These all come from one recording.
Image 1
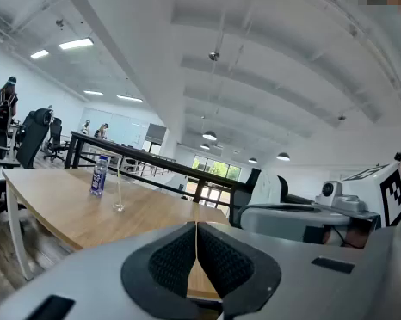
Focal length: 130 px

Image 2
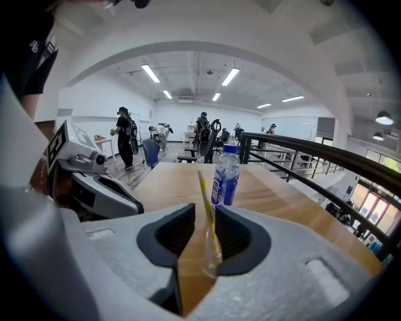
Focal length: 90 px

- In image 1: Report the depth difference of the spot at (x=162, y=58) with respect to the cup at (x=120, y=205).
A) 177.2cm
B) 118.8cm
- A) 177.2cm
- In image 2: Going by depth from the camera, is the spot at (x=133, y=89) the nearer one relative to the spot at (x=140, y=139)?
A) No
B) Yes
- B) Yes
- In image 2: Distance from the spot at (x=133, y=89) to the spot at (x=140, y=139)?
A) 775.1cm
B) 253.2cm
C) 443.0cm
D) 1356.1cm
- B) 253.2cm
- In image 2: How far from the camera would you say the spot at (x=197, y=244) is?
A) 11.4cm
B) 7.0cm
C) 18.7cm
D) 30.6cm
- C) 18.7cm
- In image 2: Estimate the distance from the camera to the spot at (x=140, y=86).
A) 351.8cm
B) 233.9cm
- A) 351.8cm
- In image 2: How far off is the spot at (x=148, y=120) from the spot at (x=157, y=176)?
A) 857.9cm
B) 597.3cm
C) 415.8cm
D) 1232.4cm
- B) 597.3cm
